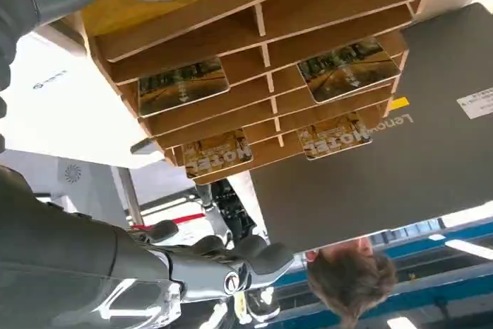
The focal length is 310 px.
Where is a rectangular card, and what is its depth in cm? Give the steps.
Pixel: (186, 84)
Edge pixels: (139, 98), (224, 73)
Apparent size = sqrt((224 - 139)^2 + (98 - 73)^2) = 89 px
Physical size ≈ 5.5 cm
Depth = focal length * physical size / apparent size = 310 * 5.5 / 89 = 19.2 cm
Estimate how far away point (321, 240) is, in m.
0.35
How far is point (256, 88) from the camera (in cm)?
23.7
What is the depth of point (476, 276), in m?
3.22
